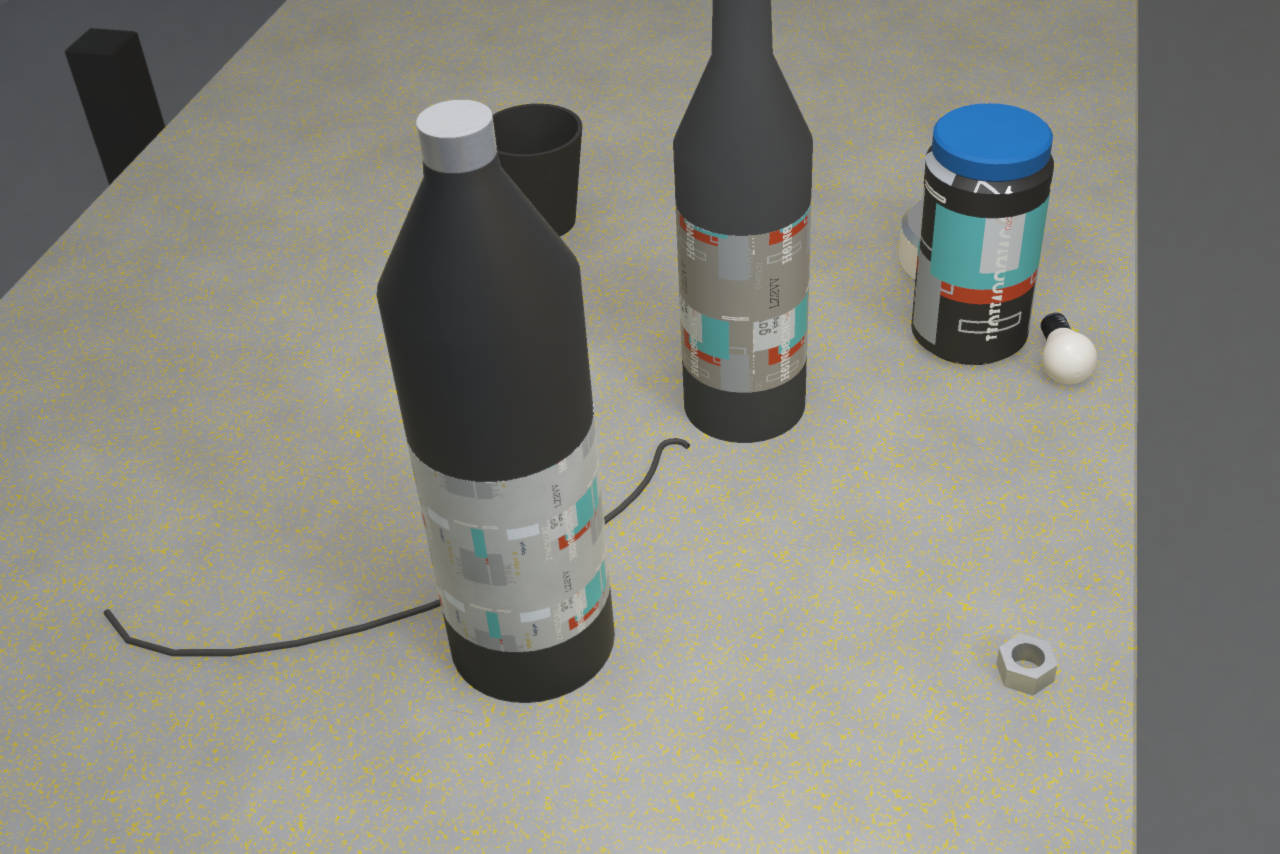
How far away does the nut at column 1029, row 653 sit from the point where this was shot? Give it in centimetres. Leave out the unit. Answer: 75.3
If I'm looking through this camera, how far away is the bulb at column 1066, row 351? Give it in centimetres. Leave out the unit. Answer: 89.9
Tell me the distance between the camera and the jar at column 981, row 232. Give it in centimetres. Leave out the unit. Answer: 86.7
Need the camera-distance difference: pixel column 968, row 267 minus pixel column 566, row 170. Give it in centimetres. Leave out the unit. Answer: -15.0
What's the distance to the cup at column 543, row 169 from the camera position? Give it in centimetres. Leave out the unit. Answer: 102.2
